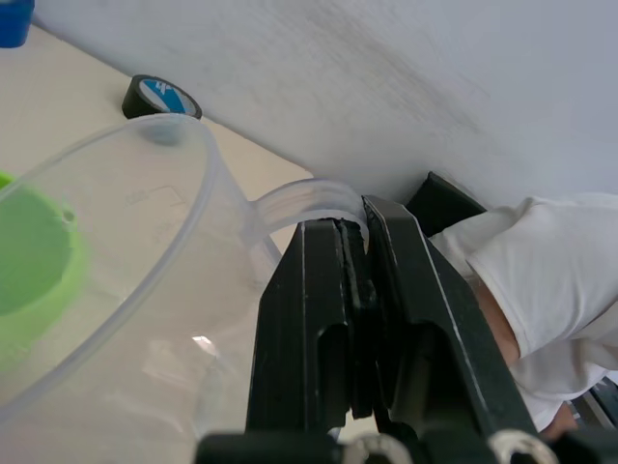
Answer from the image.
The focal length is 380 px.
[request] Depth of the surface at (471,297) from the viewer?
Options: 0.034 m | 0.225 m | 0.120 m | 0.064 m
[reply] 0.064 m
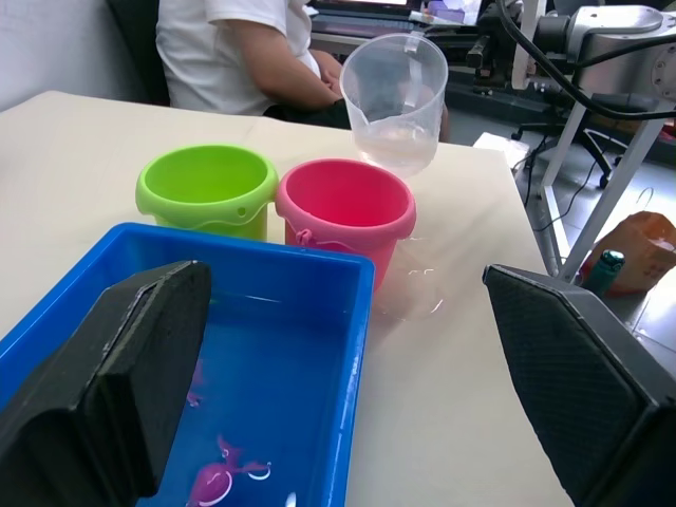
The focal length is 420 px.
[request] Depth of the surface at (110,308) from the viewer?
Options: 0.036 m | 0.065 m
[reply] 0.065 m
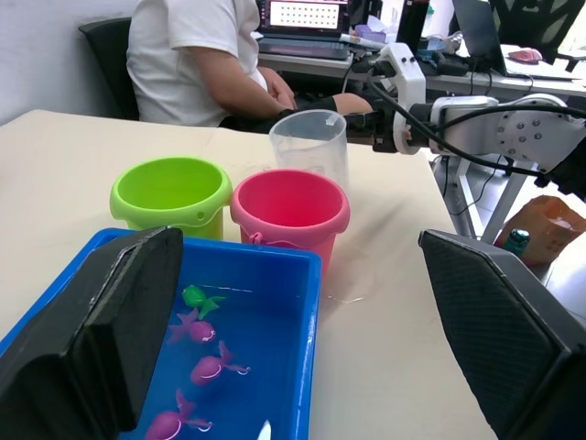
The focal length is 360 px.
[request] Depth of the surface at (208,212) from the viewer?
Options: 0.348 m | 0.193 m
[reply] 0.348 m
